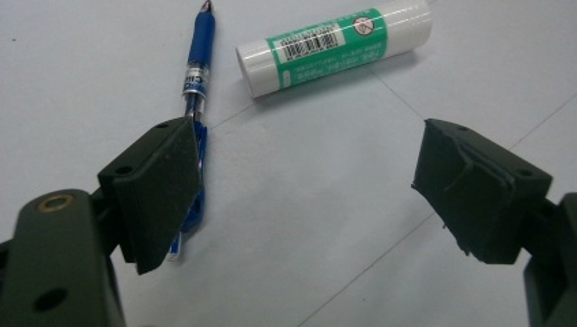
Teleop here, how wide is the green label so I can set the jaws? around 1in
How far is the glue stick from where the picture was taken? around 5in
What's the z-distance of the blue pen from the camera? around 6in
real length of the green label? around 2in
